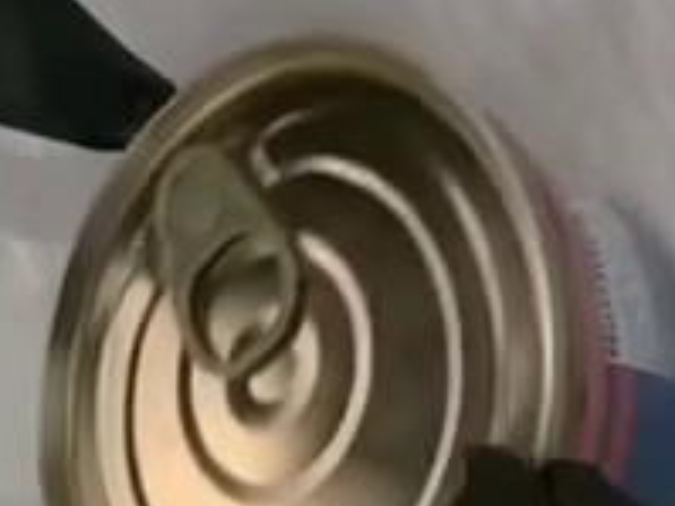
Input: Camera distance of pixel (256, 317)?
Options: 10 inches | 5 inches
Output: 5 inches
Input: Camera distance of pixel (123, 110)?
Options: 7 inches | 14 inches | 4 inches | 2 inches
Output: 7 inches
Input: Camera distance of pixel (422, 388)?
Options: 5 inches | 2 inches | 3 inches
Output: 5 inches
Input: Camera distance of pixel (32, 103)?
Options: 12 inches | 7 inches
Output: 7 inches
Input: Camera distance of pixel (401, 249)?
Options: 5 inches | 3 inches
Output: 5 inches
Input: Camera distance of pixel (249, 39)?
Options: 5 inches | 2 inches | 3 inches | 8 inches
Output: 8 inches
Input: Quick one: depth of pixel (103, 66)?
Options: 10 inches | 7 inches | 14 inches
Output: 7 inches
